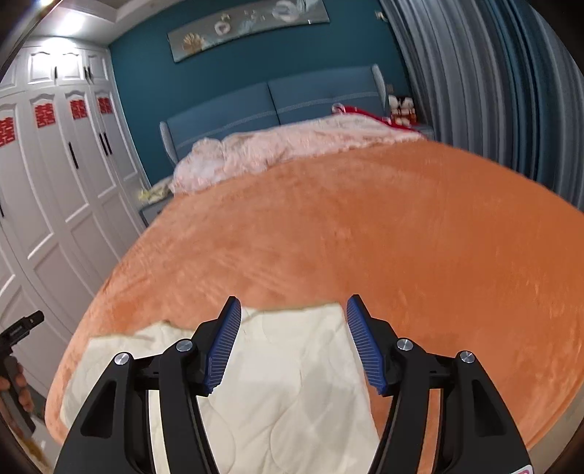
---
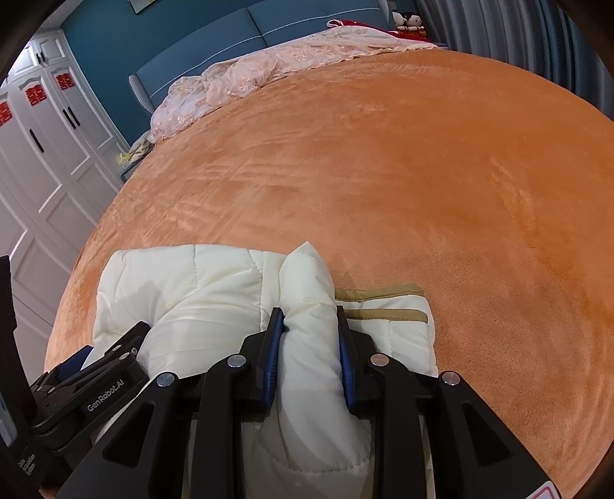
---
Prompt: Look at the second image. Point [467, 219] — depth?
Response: ~14.3 centimeters

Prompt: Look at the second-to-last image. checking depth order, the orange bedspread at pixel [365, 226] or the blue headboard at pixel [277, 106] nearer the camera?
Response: The orange bedspread

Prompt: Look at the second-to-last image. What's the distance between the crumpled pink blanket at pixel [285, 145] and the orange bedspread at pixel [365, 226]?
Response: ~100.5 centimeters

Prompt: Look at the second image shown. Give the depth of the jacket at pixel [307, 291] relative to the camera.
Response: ~11.5 centimeters

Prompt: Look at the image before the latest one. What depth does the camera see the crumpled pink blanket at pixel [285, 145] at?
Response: ~132.3 centimeters

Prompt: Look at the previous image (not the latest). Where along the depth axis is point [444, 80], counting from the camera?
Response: ~112.6 centimeters

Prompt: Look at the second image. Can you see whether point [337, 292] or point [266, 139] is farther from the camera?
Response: Point [266, 139]

